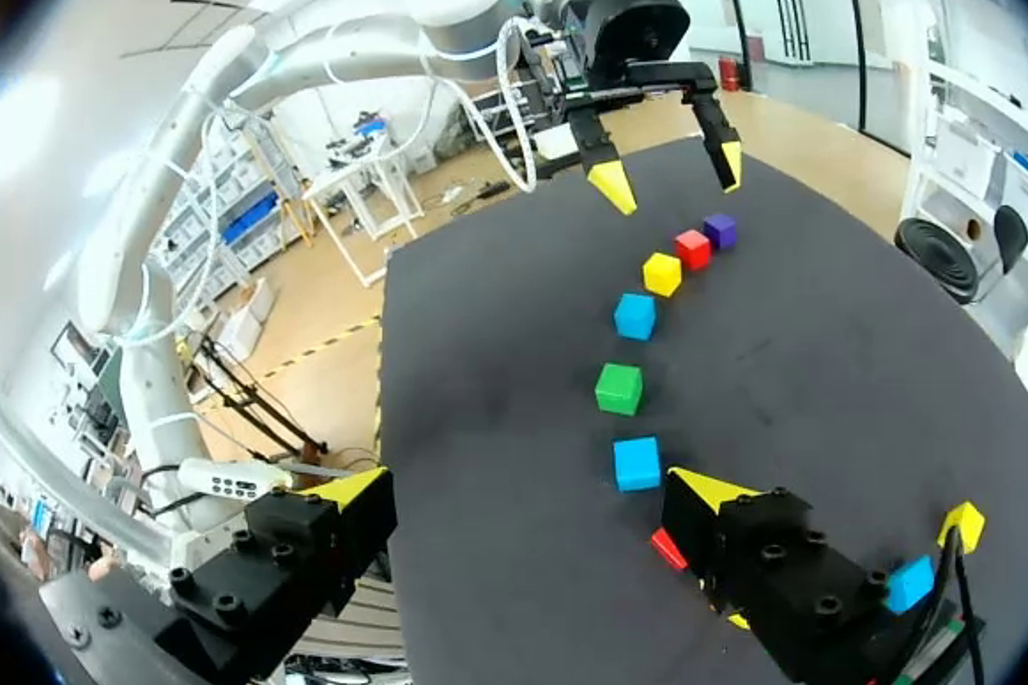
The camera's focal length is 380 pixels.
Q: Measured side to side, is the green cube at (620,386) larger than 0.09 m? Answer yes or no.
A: No.
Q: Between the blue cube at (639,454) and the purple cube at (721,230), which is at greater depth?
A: The purple cube.
